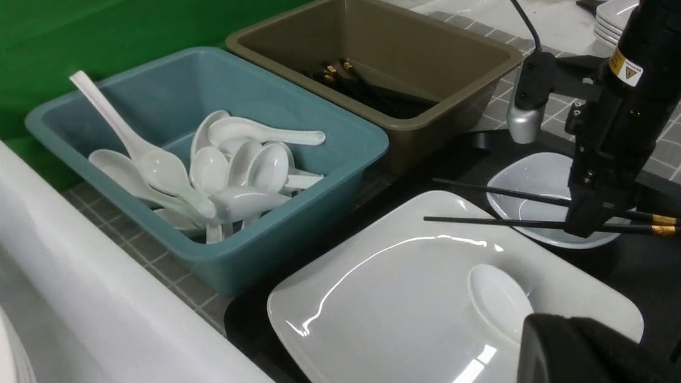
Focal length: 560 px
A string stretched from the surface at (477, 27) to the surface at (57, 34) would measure 63 cm.
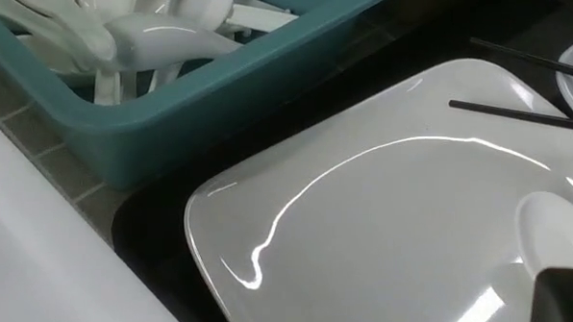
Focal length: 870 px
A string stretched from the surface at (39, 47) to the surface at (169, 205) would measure 13 cm.
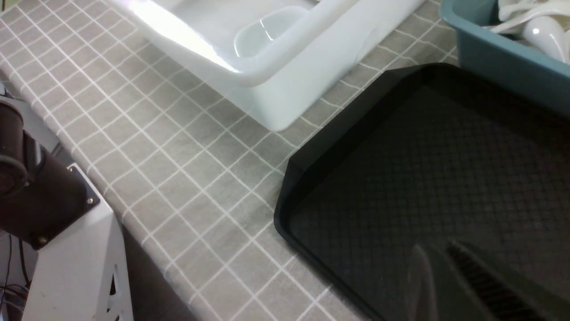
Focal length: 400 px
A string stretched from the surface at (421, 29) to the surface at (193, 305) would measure 46 cm.
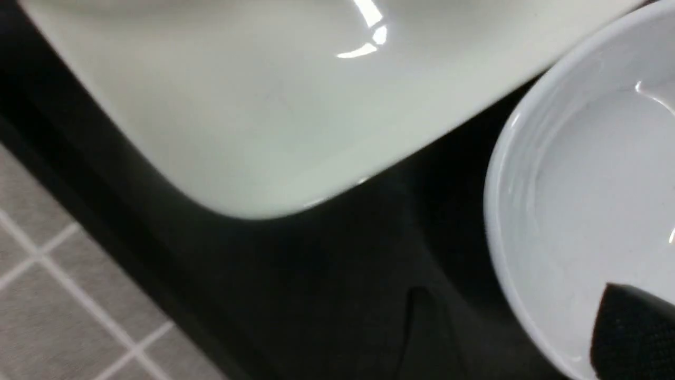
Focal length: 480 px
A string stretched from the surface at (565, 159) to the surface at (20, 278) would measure 20 cm.
